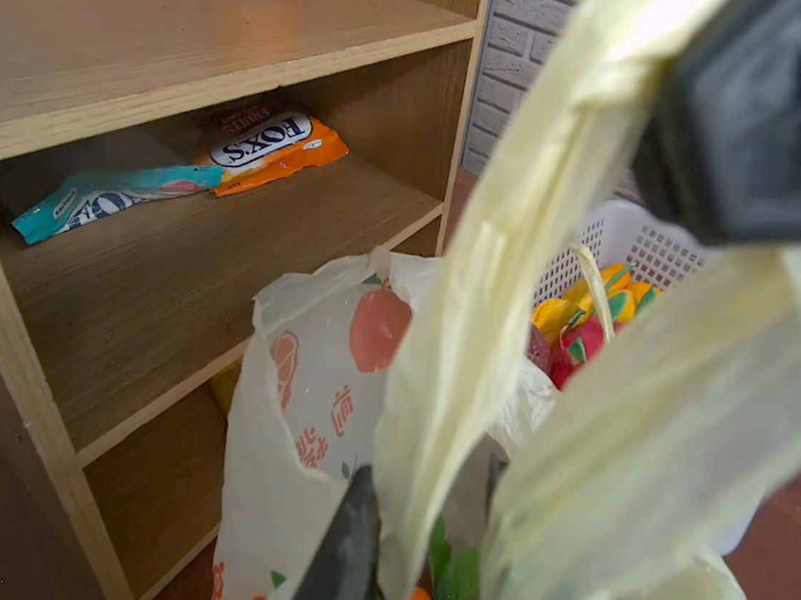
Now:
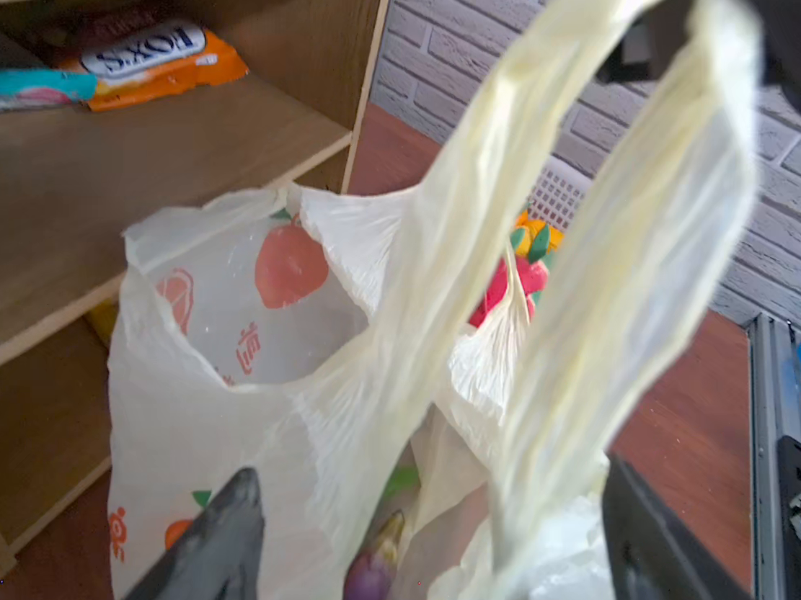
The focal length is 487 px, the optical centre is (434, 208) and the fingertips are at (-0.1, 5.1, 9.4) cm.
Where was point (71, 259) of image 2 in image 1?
[196, 331]
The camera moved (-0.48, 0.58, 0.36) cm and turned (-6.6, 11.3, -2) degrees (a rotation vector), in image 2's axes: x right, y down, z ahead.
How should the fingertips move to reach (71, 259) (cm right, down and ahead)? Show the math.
In image 1: (196, 331)
Lens distortion: small, but non-square pixels can throw off triangulation
Estimated depth ≈ 25.6 cm
Right of the camera ≈ -19.1 cm
Down from the camera ≈ 2.5 cm
From the fingertips = (right, down, depth) − fingertips = (-19.1, 2.5, 25.6) − (-0.1, 5.1, 9.4) = (-19.0, -2.6, 16.2) cm
Between the fingers? no
